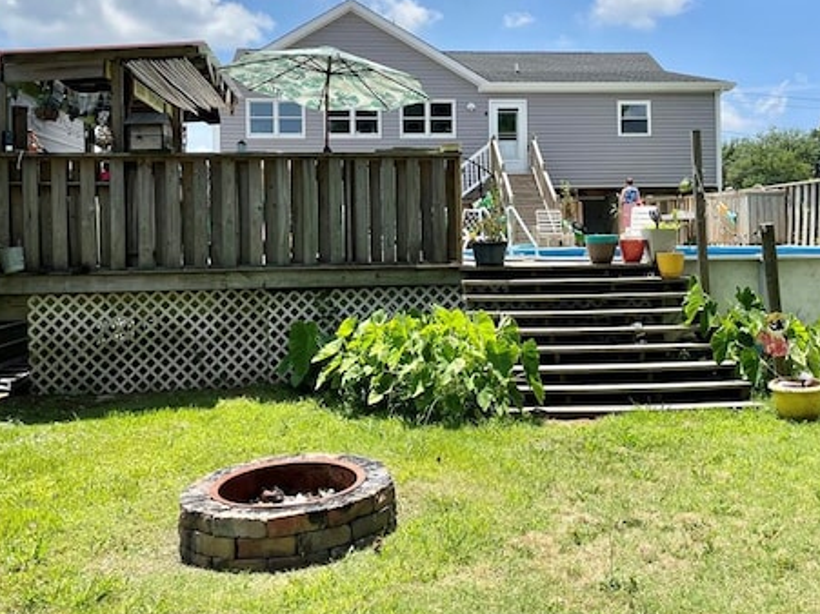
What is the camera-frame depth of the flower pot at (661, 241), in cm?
753.5
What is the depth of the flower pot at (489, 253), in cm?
743.0
